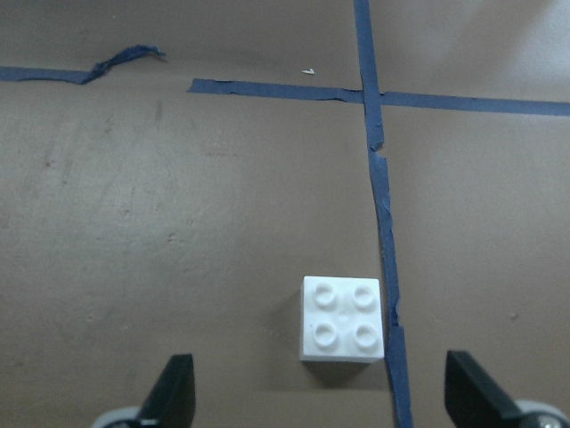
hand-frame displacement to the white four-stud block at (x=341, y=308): right 10 mm, up 20 mm, forward 9 mm
